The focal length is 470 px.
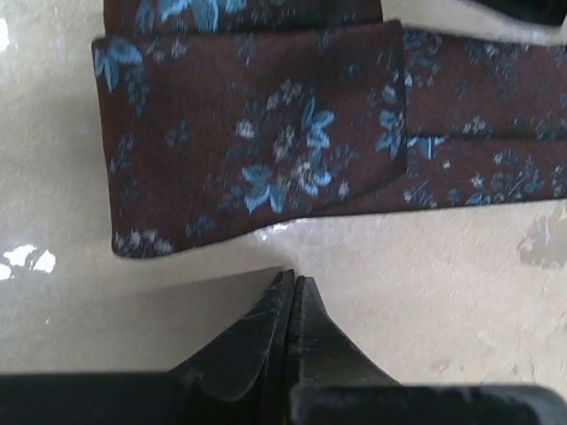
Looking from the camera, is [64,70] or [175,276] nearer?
[64,70]

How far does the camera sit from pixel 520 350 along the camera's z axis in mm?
201

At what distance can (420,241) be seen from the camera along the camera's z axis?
0.551ft

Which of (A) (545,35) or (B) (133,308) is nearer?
(B) (133,308)

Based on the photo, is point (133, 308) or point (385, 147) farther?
point (133, 308)

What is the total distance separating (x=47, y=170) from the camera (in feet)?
0.40

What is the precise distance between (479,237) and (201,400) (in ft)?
0.53

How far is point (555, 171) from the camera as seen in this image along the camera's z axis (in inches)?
6.83

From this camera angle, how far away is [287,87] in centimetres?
9.7

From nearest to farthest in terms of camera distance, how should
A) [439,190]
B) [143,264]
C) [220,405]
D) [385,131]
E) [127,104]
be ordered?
[220,405], [127,104], [385,131], [143,264], [439,190]

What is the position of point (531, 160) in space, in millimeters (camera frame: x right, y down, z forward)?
(93, -19, 168)

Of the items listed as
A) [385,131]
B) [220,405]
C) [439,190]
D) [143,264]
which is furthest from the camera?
[439,190]

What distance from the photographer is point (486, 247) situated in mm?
180

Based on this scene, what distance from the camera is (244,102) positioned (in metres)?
0.09

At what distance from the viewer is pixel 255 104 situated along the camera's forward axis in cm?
9.4

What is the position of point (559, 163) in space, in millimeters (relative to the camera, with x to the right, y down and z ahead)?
(107, -19, 173)

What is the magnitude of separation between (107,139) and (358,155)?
0.06 metres

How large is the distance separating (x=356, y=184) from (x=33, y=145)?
8.1 cm

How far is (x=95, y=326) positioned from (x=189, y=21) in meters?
0.09

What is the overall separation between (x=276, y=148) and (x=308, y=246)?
5.8 centimetres

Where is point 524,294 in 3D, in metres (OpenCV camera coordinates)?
(0.103, 0.035, 0.194)

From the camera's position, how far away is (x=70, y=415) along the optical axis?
3.3 centimetres

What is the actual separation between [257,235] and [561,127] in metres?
0.12
